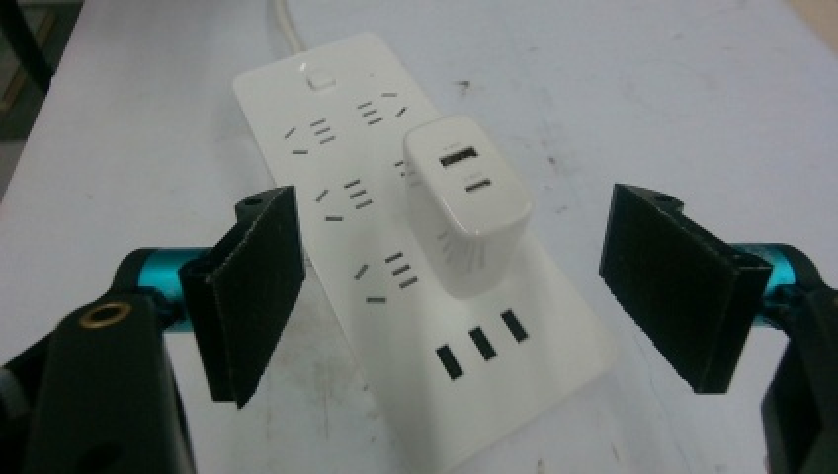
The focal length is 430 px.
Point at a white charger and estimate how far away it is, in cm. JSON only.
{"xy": [469, 202], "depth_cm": 12.9}
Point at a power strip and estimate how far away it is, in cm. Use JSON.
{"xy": [475, 360], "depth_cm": 15.4}
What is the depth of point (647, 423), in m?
0.171
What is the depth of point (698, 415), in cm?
17.2
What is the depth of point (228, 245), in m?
0.083
